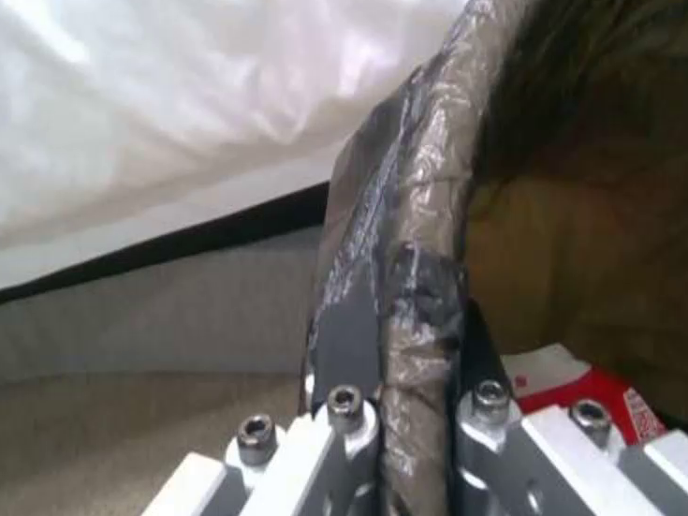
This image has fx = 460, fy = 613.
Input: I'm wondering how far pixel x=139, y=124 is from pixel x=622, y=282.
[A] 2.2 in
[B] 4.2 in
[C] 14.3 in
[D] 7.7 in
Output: C
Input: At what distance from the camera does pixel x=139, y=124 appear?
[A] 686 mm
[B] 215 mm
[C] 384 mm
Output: C
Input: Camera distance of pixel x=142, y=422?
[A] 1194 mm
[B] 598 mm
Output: B
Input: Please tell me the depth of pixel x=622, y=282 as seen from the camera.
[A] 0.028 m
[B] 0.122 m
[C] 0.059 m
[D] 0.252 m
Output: D
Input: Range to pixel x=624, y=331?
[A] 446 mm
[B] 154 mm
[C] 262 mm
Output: C
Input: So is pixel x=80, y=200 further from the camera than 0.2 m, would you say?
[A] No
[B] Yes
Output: B
